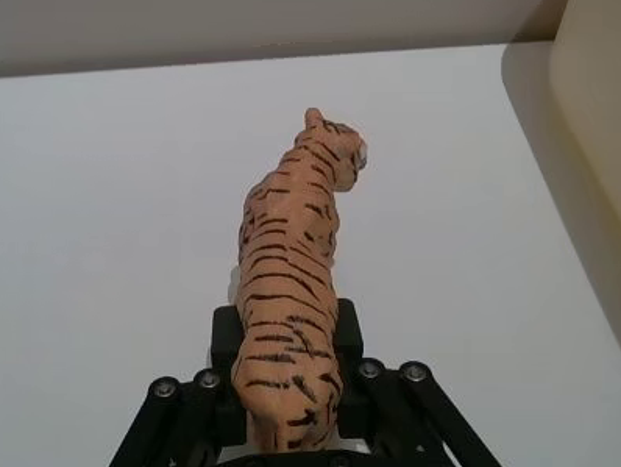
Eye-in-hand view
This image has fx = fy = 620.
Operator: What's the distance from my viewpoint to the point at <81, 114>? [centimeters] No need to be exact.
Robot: Roughly 24cm from the viewpoint.
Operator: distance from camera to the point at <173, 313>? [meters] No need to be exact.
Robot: Somewhere near 0.20m.
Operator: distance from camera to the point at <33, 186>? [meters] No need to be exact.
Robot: Close to 0.22m.
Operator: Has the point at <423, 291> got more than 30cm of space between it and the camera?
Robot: No.
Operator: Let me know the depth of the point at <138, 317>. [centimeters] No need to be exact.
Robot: Its depth is about 19cm.
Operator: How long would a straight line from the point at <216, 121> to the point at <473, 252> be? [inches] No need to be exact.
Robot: Somewhere around 4in.
